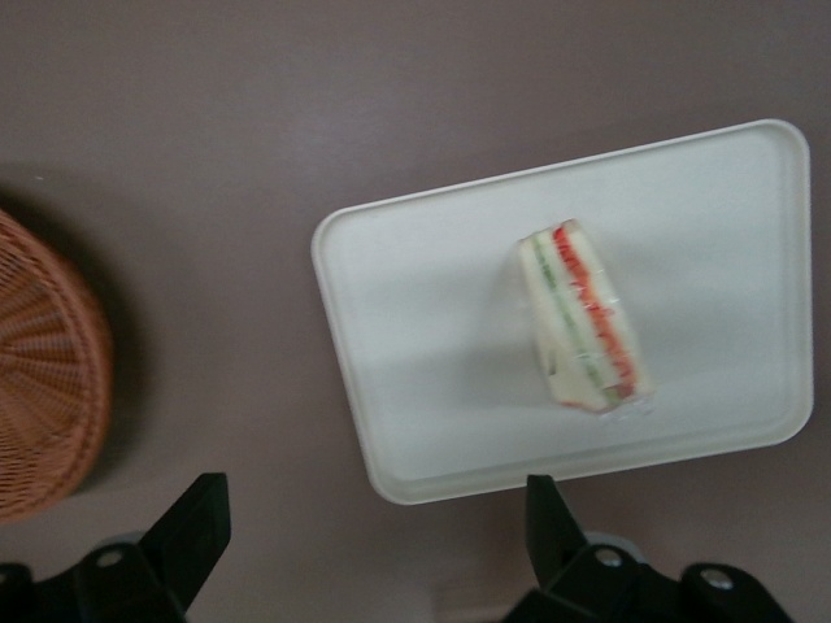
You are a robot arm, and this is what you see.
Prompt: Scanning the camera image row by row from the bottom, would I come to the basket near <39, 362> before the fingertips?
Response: No

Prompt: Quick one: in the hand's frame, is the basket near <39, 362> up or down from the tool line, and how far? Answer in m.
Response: Down by 0.028 meters

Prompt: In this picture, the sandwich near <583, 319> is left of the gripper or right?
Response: Right

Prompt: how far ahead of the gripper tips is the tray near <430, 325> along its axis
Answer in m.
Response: Around 0.259 meters

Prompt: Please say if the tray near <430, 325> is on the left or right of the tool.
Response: Right

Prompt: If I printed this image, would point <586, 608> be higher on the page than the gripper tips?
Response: No

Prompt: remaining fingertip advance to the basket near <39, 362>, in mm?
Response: Around 259 millimeters

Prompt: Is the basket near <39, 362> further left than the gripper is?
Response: Yes

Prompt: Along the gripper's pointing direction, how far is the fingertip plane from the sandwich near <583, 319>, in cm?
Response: Around 18.9 centimeters

